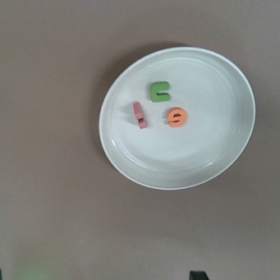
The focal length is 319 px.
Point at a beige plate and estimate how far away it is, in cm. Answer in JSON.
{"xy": [216, 148], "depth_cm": 44.4}
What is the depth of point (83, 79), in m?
0.40
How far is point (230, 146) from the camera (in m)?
0.43
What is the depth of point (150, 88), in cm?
39.8
